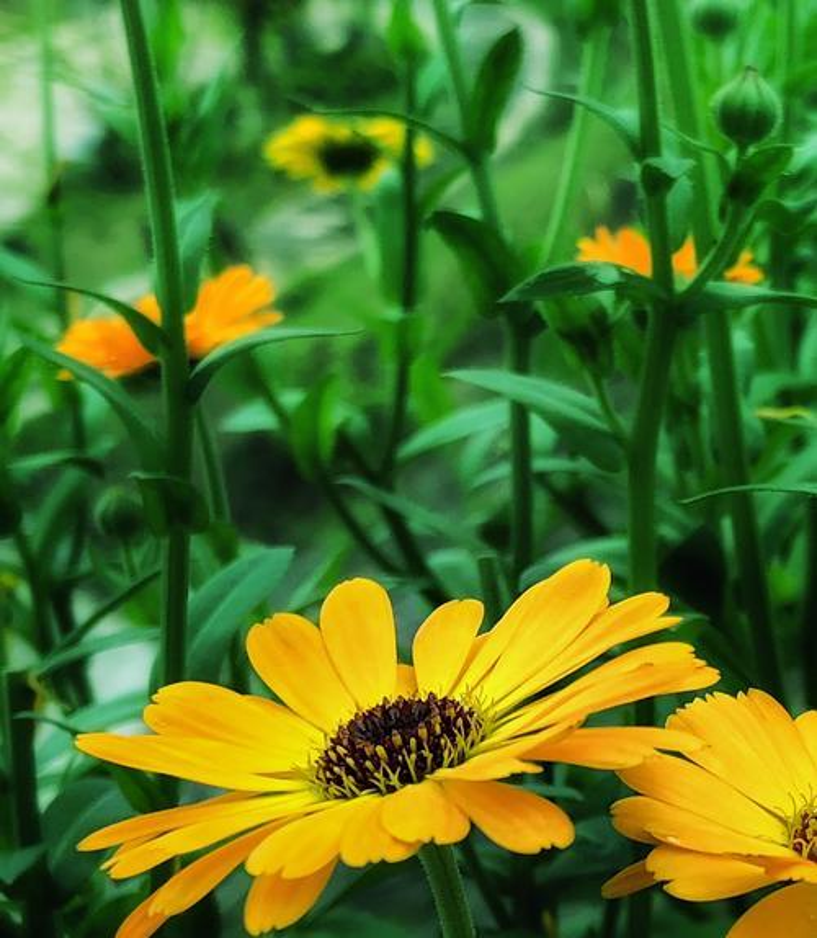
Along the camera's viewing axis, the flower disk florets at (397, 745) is 200 mm out.
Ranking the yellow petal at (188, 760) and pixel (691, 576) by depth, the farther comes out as pixel (691, 576).
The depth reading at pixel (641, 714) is 242 mm.
